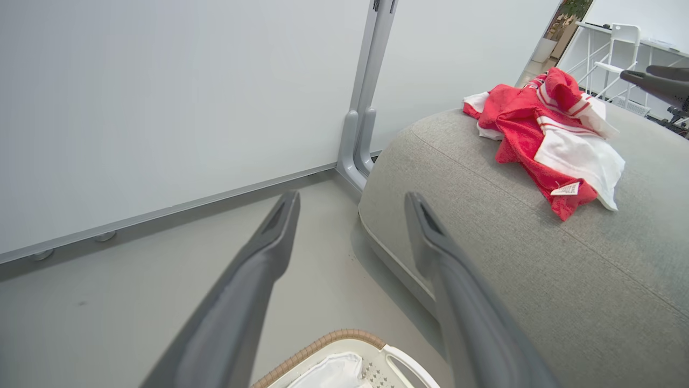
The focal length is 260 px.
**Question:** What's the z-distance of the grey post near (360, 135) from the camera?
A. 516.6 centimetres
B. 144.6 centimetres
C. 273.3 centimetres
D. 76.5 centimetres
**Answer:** D. 76.5 centimetres

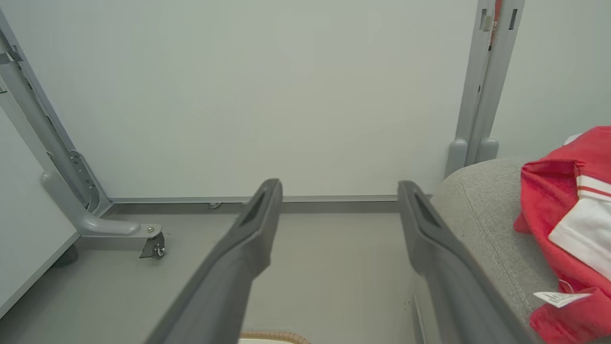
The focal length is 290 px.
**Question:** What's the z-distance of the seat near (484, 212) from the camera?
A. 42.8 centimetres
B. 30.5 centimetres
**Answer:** B. 30.5 centimetres

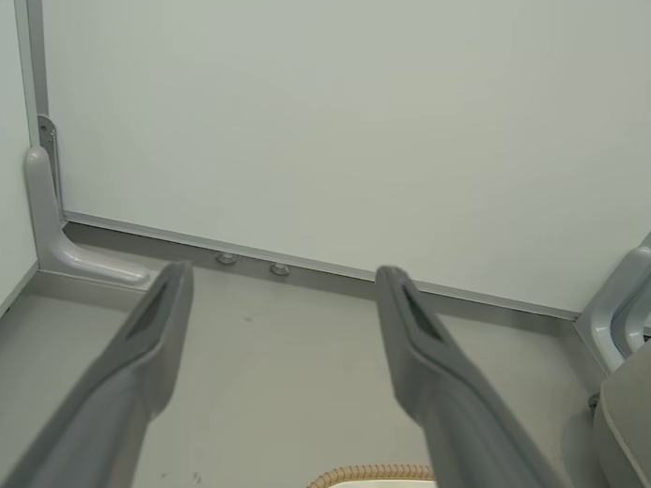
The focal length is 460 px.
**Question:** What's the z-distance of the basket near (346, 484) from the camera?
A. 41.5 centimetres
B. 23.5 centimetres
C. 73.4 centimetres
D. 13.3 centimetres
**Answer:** A. 41.5 centimetres

